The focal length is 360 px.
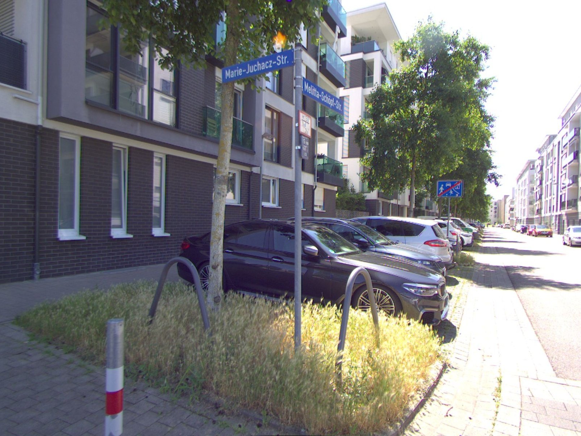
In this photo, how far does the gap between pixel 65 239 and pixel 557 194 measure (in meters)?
66.2

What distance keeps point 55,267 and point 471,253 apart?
53.3ft

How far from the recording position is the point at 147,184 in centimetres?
977

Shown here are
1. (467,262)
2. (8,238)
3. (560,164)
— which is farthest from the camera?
(560,164)

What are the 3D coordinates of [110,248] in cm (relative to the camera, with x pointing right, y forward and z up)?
(-441, 879, -72)

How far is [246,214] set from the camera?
13.9m

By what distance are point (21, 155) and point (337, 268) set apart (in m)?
6.56

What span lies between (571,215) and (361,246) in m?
51.5

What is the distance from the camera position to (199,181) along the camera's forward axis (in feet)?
37.9

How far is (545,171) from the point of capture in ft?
215

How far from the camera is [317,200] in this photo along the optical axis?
19.8 m

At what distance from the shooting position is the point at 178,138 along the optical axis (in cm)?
991

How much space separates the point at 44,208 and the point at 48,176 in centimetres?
65

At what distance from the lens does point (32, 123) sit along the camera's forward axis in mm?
7269

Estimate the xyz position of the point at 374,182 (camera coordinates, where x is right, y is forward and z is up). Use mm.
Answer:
(3978, 16885, 1604)

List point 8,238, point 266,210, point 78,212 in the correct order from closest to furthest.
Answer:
point 8,238, point 78,212, point 266,210

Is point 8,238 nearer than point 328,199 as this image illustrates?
Yes

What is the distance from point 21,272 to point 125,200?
282 cm

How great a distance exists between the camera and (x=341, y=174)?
100 ft

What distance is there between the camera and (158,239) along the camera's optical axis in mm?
10140

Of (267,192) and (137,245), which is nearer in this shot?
(137,245)

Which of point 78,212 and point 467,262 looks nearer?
point 78,212

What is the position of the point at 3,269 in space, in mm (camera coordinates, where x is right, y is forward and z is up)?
(-5491, 6872, -940)
